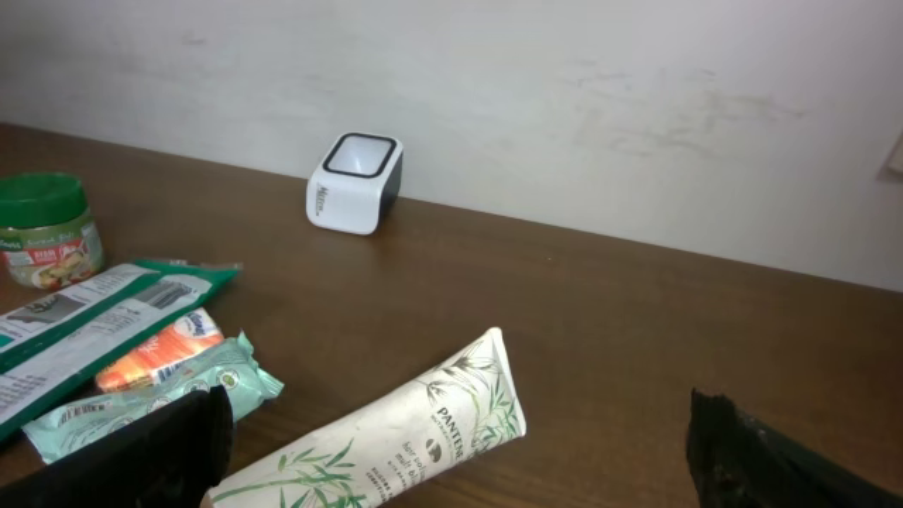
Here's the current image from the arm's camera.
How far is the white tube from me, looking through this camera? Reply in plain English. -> Estimated at 26.0 cm.
